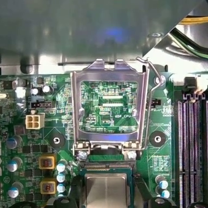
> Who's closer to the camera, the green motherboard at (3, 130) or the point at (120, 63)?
point at (120, 63)
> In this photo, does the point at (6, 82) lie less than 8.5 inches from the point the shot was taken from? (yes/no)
yes
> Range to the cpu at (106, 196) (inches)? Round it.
6
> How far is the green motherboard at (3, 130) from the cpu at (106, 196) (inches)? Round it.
4
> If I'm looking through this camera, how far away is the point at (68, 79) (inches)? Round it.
6
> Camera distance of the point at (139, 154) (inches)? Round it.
6
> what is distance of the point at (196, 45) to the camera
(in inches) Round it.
6
